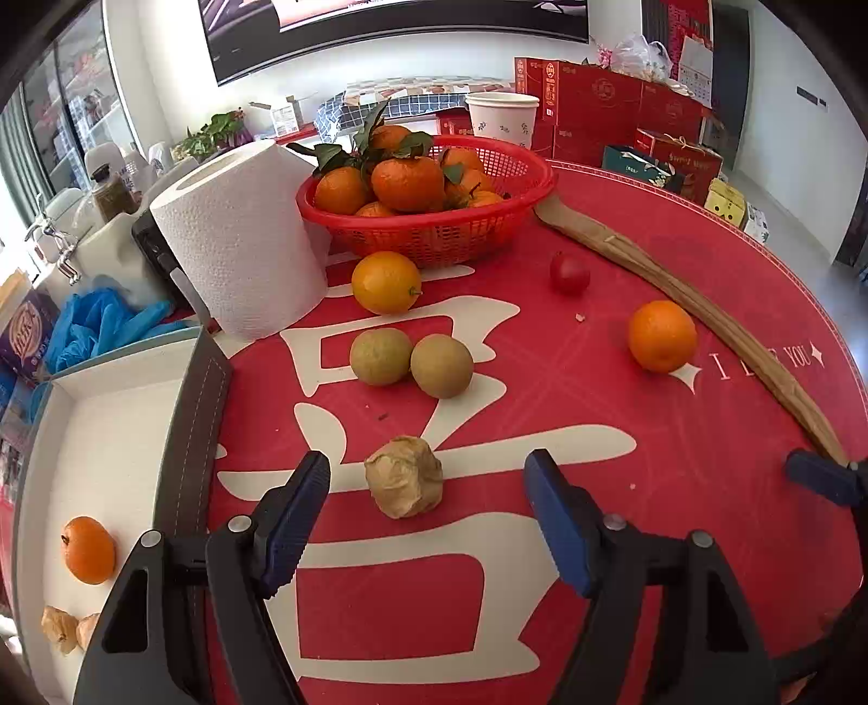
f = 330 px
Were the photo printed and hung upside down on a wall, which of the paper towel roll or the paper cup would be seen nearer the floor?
the paper cup
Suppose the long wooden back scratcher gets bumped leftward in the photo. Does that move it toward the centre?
yes
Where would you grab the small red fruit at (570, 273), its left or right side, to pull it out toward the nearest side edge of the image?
right
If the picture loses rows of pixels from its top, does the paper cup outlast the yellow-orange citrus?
no
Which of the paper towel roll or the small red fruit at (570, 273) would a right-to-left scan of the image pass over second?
the paper towel roll
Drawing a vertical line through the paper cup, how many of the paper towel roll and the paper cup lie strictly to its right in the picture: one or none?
none
